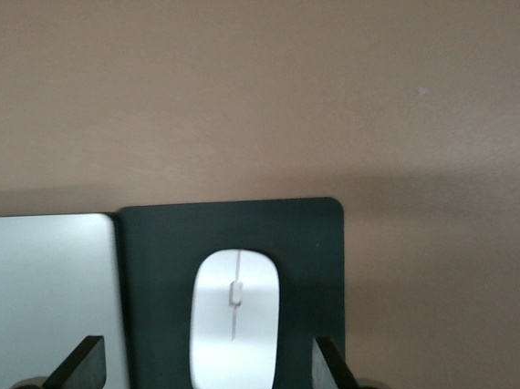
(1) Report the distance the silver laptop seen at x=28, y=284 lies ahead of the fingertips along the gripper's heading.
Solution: About 0.097 meters along the axis.
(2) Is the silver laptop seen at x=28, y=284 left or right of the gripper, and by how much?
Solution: From here, 0.140 meters left.
